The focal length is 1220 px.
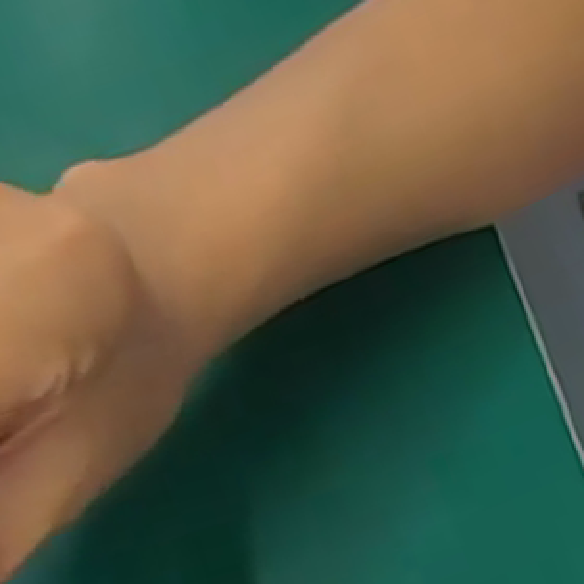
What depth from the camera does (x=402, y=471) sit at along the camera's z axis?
0.339 meters

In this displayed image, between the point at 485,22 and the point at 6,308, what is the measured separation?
19.6cm

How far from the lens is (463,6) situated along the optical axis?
1.136 feet

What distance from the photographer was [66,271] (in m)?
0.198

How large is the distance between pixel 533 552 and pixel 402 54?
0.139m

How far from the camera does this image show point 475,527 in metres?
0.331

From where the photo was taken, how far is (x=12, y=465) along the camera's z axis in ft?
0.698

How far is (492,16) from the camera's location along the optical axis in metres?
0.343

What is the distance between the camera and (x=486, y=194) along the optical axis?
1.144 ft

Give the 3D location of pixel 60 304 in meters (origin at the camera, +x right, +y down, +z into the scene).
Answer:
(-0.037, 0.002, 0.196)

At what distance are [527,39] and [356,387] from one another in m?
0.109

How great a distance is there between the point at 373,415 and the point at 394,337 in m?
0.024

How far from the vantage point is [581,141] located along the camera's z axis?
36.0 cm

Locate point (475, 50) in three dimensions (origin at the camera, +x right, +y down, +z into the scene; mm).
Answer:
(51, -67, 338)

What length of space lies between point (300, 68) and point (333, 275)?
2.33 inches

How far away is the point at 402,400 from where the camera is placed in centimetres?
34.9

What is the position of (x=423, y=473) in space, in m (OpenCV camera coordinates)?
(0.036, 0.050, 0.340)
